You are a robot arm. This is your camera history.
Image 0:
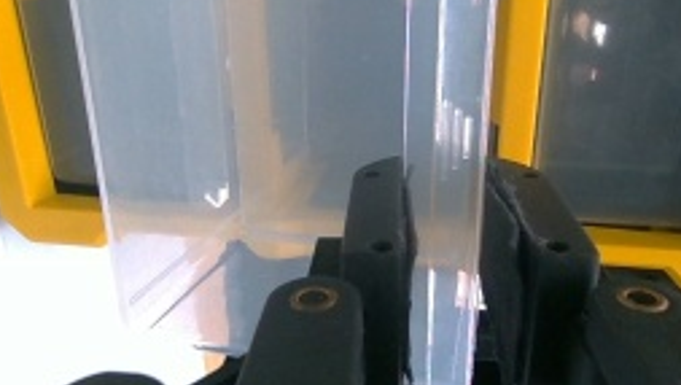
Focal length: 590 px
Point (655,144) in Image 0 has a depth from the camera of 194mm.
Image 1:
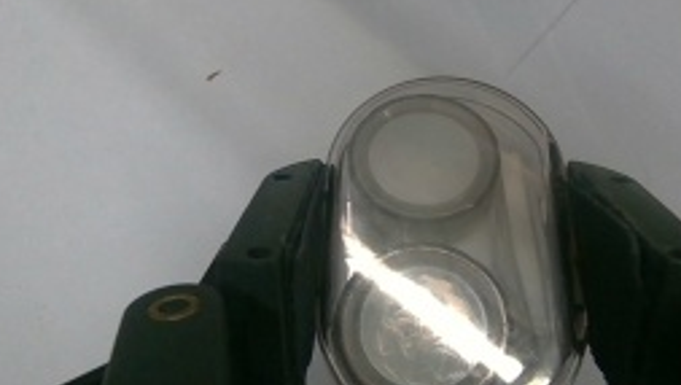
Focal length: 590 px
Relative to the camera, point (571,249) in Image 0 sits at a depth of 77mm.
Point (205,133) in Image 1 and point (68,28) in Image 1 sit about 48mm from each other.
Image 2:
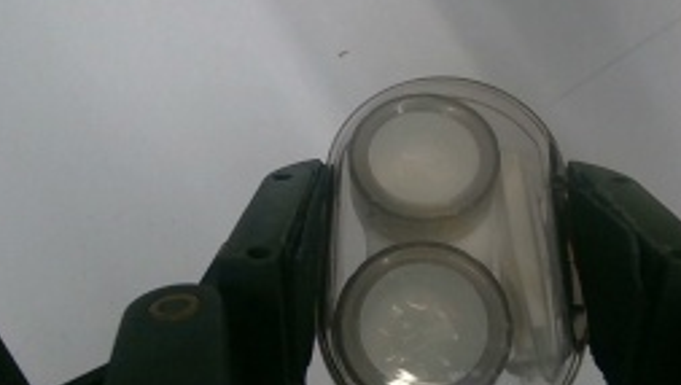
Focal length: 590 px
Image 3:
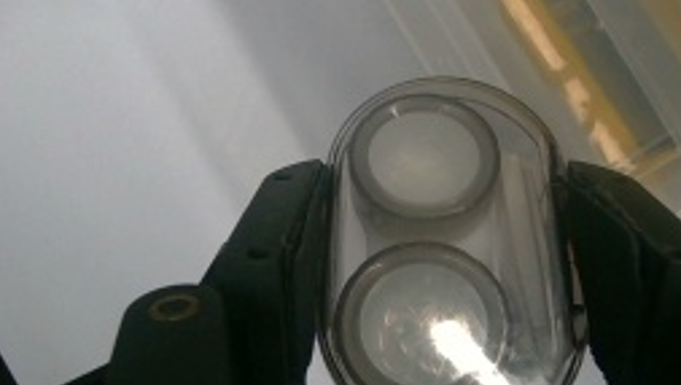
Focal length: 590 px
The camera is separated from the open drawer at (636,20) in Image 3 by 226mm.
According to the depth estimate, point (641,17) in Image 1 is 147mm from the camera.
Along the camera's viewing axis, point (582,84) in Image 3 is 308mm out.
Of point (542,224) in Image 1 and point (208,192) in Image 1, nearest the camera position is point (542,224) in Image 1.
